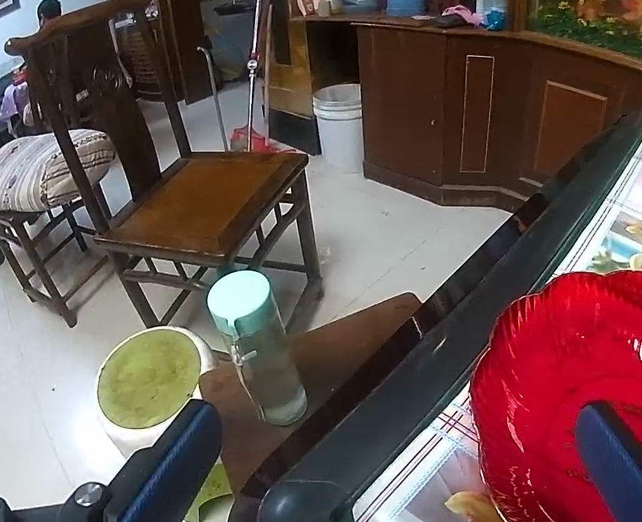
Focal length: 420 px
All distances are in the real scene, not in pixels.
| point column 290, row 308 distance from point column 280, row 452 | 41.8 in. |
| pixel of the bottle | column 260, row 350 |
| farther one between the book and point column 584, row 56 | Book not found. |
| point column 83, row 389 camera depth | 45.7 in. |
